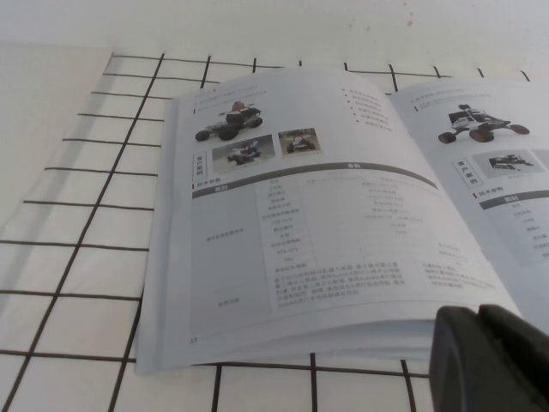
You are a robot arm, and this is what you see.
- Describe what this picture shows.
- An open printed booklet with pictures of wheeled vehicles and a table of text lies on a white surface with a grid of black lines, with a dark gripper part showing at the edge.
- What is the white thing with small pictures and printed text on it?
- It is an open booklet.
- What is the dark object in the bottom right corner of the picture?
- It looks like part of the robot's gripper.
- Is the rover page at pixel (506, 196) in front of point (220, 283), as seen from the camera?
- No
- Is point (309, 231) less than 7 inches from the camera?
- No
